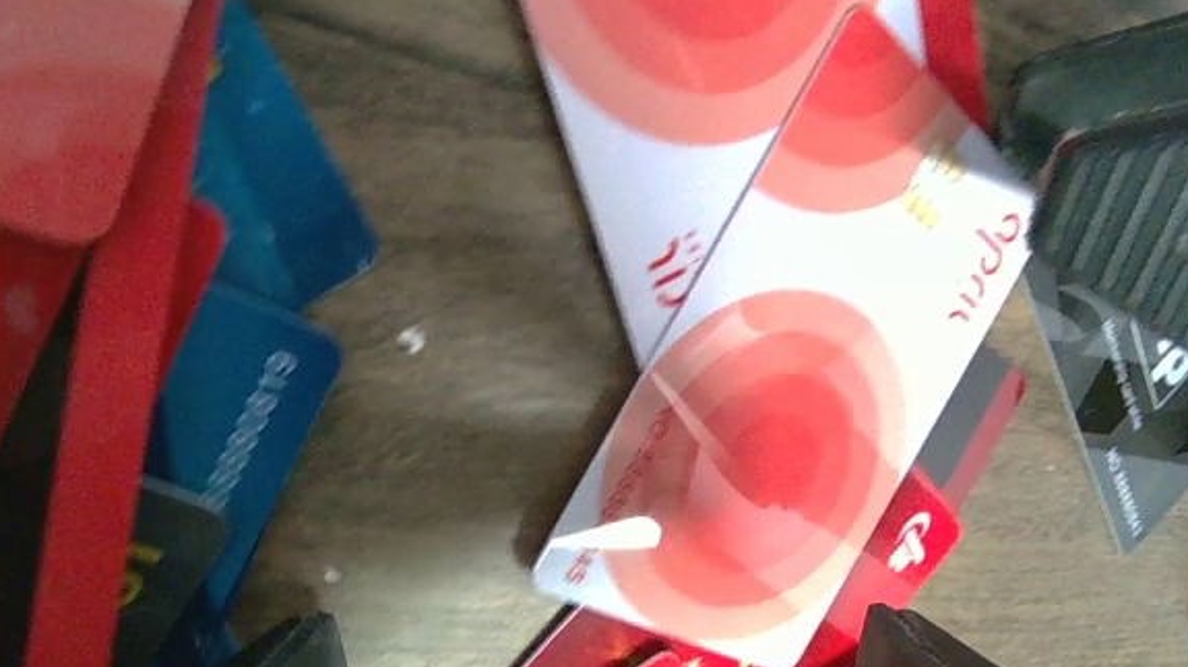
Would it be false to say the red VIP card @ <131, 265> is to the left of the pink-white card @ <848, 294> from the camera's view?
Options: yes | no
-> no
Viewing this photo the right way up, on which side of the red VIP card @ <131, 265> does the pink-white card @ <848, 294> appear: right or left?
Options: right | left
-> right
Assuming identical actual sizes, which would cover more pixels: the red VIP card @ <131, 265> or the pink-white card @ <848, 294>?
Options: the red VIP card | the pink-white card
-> the red VIP card
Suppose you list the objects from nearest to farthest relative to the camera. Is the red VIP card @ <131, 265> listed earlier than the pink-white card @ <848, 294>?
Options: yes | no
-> yes
